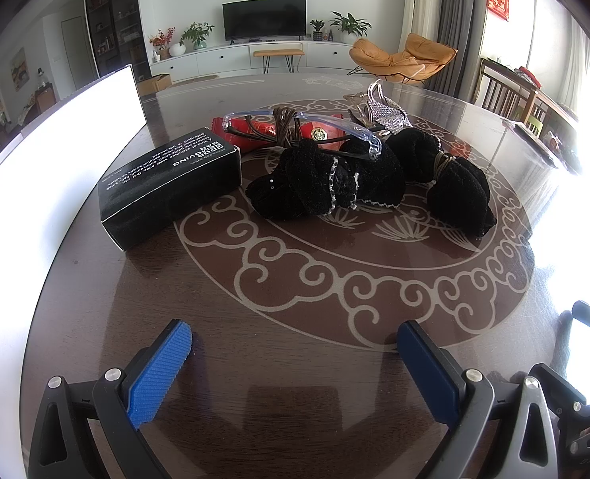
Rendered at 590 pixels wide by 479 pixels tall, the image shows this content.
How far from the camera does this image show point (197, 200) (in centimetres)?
16.0

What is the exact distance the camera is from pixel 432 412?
0.201ft

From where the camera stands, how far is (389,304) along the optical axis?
0.123 metres

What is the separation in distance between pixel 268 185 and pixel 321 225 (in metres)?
0.043

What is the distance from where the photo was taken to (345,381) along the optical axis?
98mm

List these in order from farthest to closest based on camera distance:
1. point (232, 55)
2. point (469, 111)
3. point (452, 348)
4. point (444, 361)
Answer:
point (232, 55) > point (469, 111) > point (452, 348) > point (444, 361)

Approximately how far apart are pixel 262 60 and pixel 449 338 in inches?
114.68

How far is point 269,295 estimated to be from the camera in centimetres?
12.7

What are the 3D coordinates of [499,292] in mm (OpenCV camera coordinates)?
(142, 34, 123)

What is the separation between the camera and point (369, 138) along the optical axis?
0.113 meters

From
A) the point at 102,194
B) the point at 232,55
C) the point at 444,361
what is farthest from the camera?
the point at 232,55

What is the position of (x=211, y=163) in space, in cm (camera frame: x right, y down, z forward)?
(-5.4, -5.0, 14.8)

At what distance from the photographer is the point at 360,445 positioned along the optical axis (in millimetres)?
78

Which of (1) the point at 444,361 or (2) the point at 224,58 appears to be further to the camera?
(2) the point at 224,58

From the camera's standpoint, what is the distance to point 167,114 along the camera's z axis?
0.303 m

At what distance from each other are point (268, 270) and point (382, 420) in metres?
0.100

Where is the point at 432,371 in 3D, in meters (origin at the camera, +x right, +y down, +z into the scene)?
(0.051, 0.048, 0.070)

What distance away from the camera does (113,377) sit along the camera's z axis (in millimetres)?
58

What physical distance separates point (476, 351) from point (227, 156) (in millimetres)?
197

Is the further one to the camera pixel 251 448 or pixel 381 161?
pixel 381 161

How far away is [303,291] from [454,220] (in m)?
0.114

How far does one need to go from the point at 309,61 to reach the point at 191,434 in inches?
117.16

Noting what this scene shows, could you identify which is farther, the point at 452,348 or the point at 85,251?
the point at 85,251
